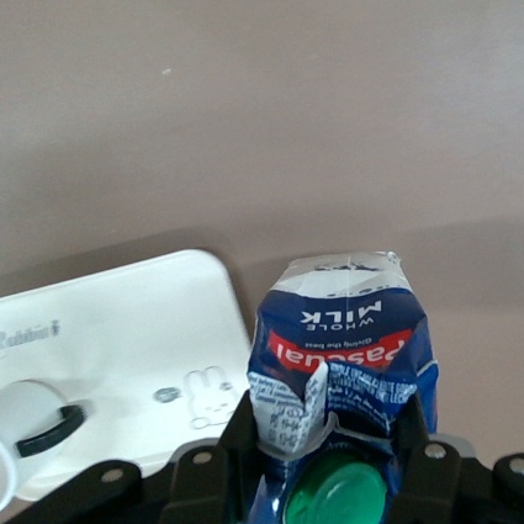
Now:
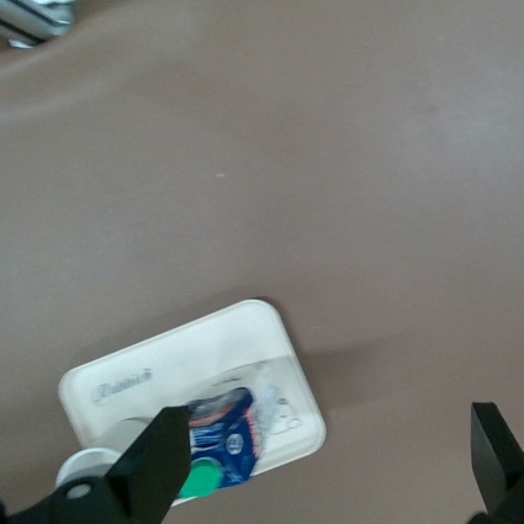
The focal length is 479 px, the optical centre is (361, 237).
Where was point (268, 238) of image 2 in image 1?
[223, 169]
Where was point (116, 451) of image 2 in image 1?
out of view
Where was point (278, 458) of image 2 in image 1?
hidden
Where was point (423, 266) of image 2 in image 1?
[434, 237]
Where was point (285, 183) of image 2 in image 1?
[255, 93]
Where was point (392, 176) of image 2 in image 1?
[408, 102]
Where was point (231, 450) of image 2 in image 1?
hidden
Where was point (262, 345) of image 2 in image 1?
[200, 311]
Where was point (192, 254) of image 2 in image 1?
[121, 178]
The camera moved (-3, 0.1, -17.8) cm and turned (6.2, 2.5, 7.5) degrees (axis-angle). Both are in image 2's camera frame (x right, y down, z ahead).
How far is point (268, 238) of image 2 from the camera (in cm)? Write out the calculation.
Same point in image 1: (223, 169)
Lens distortion: small
Corrected for the turn = (223, 169) rotated by (-6.2, -2.5, -7.5) degrees = (197, 241)
Parallax in x = 197 - 268 = -71 px
Pixels from centre = 197 - 361 = -164 px
Depth = (focal length * move right - pixels from centre * move ahead) / parallax = (479 * (-3) - (-164) * (-17.8)) / (-71) = (-1437 - 2919.2) / (-71) = -4356.2 / (-71) = 61.4 cm
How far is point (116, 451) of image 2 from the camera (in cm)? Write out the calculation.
Same point in image 1: out of view, so can't triangulate
Depth by eye ≈ 54.8 cm
